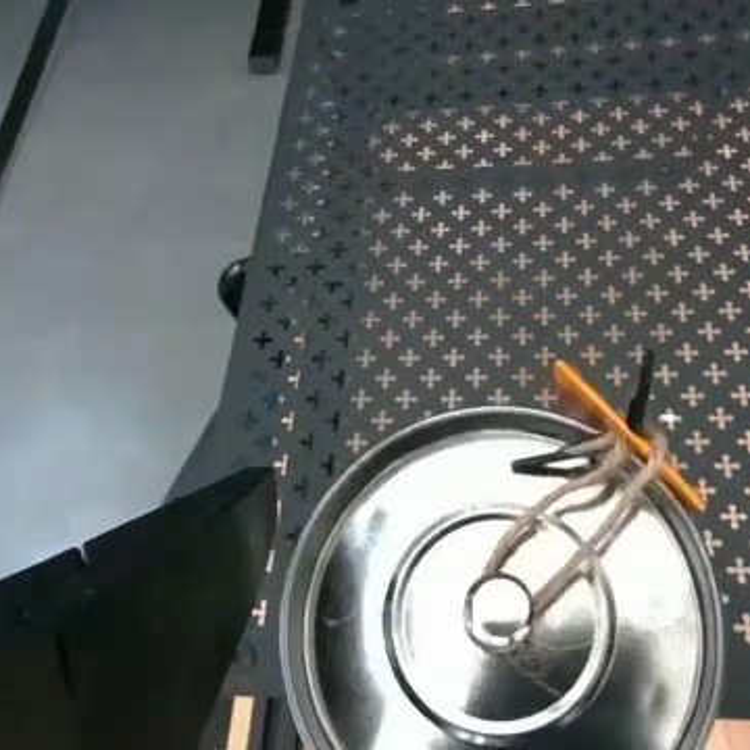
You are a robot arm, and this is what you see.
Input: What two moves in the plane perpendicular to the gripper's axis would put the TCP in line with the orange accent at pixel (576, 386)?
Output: It's 5.1 centimeters to the right and 6.3 centimeters down in the gripper's frame.
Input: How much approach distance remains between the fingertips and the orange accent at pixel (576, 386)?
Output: That'd be 22.4 centimeters.
